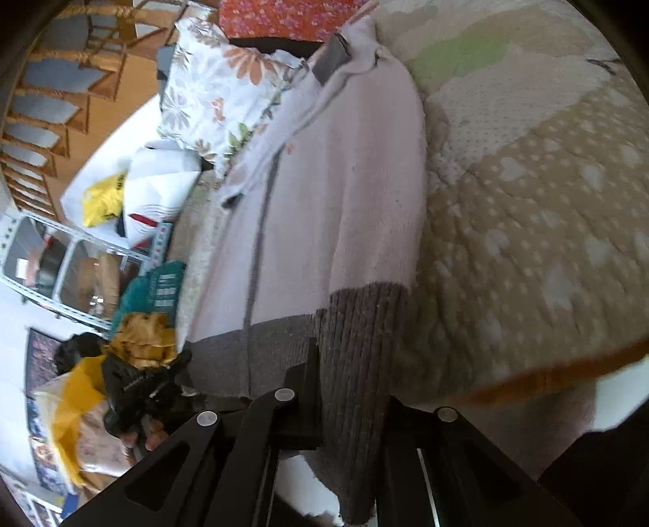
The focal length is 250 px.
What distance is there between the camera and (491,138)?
0.088m

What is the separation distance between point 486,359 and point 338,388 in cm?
5.7

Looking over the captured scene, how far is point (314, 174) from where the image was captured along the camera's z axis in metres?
0.213

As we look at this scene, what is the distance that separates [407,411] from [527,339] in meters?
0.050

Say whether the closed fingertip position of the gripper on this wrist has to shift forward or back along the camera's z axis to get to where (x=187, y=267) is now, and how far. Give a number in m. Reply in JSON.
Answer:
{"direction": "forward", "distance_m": 0.605}

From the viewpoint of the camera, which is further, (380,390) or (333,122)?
(333,122)

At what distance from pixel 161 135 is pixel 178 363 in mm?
875

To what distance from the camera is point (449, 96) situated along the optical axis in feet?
0.370

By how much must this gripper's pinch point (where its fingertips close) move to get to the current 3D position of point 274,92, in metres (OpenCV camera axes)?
(-0.116, -0.504, 0.362)

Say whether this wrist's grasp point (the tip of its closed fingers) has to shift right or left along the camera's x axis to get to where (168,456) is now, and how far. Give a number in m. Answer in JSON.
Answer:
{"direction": "left", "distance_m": 0.045}

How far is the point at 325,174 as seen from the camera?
0.647ft

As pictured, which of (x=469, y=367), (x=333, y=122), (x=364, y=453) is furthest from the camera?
(x=333, y=122)

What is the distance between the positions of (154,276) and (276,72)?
30.37 inches

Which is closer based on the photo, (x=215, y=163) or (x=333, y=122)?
(x=333, y=122)

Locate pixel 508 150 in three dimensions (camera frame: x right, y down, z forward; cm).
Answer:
(8.7, -6.0, 8.0)

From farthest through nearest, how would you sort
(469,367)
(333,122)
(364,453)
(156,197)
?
1. (156,197)
2. (333,122)
3. (469,367)
4. (364,453)

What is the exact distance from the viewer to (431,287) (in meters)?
0.103

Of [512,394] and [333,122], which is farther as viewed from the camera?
[333,122]

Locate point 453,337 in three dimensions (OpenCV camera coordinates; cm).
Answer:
(5.4, 2.4, 9.0)

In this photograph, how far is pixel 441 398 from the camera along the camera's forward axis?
0.089 meters

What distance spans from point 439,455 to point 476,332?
0.159 feet

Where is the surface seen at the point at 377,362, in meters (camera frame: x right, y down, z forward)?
(0.018, 0.026, 0.074)

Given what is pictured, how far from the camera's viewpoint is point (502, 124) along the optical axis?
0.082 metres

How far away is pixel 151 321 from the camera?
2.101 feet

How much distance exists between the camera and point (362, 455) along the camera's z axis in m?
0.061

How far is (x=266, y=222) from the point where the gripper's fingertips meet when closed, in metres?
0.185

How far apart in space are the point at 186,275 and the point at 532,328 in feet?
2.625
